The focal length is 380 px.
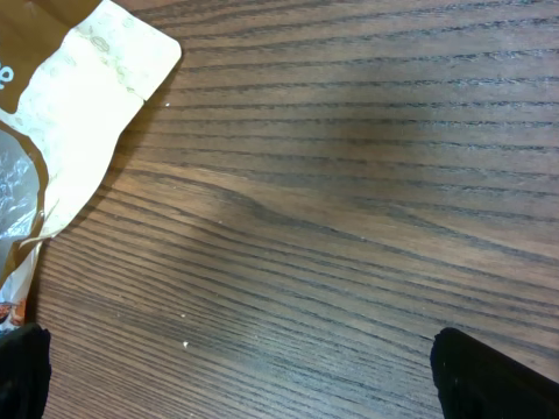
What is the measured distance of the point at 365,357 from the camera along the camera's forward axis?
0.152 metres

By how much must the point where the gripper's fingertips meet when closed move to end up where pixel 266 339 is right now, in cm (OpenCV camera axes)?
(0.1, 2.1, 6.8)

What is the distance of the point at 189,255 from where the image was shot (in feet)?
0.546

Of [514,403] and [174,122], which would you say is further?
[174,122]

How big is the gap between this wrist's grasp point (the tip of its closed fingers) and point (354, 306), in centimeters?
6.6

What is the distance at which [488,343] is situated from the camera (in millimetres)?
139

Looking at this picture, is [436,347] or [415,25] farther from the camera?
[415,25]

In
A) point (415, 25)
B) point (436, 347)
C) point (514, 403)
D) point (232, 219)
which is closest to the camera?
point (514, 403)

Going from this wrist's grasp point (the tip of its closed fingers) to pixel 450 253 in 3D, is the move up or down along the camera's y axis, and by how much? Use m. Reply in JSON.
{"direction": "up", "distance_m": 0.019}

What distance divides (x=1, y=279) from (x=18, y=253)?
0.052 feet

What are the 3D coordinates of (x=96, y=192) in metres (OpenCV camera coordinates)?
(-0.088, -0.008, 0.175)

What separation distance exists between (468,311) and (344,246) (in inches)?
1.92

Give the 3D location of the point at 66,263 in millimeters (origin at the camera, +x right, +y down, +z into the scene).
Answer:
(-110, 28, 186)

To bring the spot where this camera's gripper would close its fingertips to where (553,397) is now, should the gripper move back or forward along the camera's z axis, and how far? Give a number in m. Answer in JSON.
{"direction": "back", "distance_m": 0.030}

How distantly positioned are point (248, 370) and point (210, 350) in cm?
2.0

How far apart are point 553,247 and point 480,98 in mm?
54

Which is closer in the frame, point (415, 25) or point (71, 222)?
point (415, 25)

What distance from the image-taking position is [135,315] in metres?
0.180

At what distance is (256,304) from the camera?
161mm

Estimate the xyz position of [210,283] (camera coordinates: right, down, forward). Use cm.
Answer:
(-3.1, 3.3, 16.6)

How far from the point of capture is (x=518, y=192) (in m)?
0.129

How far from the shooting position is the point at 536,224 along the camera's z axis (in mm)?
129

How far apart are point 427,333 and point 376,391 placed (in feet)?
0.106

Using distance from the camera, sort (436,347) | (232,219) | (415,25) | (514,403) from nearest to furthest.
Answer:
(514,403)
(436,347)
(415,25)
(232,219)

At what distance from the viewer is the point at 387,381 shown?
151 mm

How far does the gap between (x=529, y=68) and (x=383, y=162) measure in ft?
0.169

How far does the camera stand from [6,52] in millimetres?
144
